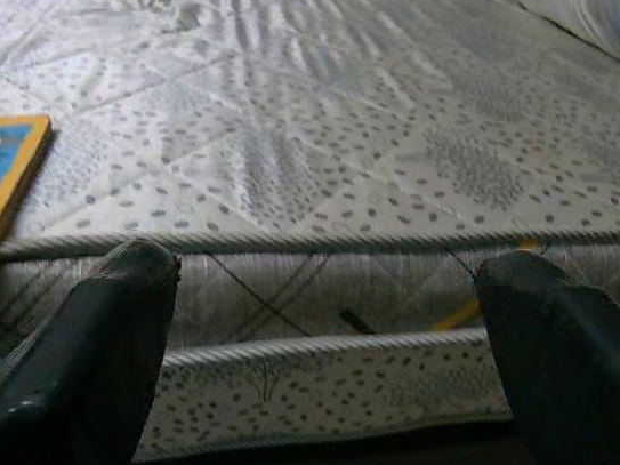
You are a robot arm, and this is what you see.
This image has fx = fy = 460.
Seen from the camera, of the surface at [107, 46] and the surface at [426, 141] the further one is the surface at [107, 46].
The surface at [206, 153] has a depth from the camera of 33.8 cm.
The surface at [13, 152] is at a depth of 29.7 cm.
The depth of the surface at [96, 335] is 6.1 cm.
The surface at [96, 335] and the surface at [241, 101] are 37.2 cm apart.
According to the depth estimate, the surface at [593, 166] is 40.4 cm from the camera.
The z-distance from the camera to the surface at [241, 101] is 40.8 cm.
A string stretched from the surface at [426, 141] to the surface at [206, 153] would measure 18.5 cm.
